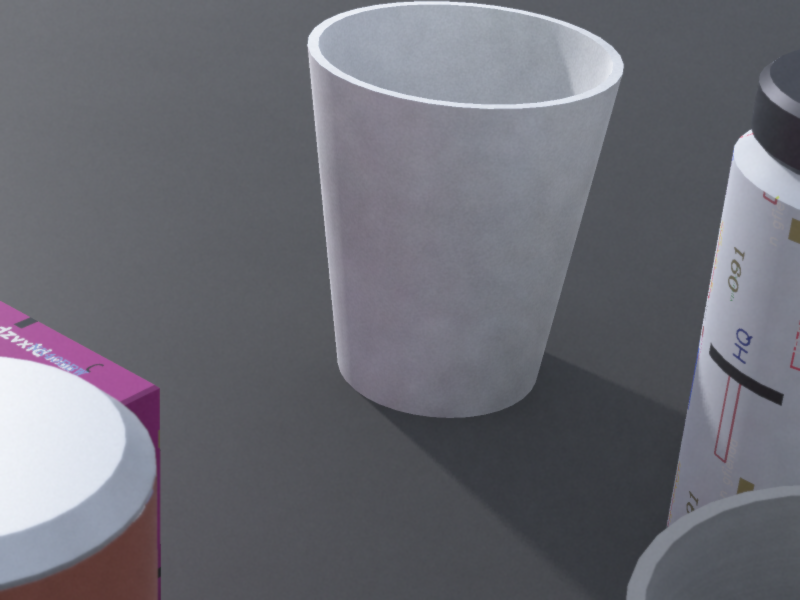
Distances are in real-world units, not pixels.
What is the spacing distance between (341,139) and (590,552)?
13.1 cm

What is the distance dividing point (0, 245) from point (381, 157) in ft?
0.60

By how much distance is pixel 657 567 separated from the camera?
0.27 meters

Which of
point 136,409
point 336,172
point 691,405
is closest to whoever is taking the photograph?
point 136,409

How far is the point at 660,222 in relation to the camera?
60.9cm

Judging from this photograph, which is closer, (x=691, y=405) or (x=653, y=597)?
(x=653, y=597)

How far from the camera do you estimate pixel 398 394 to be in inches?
18.63

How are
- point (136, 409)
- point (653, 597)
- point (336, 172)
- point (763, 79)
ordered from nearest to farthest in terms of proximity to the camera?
point (653, 597)
point (136, 409)
point (763, 79)
point (336, 172)

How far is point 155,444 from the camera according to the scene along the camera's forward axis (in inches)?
13.41

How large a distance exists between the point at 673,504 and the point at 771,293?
0.253ft

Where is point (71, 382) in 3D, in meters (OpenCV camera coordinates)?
(-0.047, 0.012, 0.225)

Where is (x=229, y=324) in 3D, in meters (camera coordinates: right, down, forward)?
(-0.055, 0.008, 0.516)

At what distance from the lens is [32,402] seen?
8.66 inches

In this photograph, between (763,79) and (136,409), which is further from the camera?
(763,79)

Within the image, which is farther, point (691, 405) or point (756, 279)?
point (691, 405)

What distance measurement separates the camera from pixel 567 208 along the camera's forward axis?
1.473 ft

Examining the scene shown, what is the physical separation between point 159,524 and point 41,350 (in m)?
0.05

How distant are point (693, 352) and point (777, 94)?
188mm

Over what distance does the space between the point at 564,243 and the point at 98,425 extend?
0.26m

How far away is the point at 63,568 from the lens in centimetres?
19.6

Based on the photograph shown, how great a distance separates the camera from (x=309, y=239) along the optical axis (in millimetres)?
576

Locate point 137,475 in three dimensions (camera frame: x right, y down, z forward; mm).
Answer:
(-35, 23, 210)

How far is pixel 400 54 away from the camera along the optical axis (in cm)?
49.2
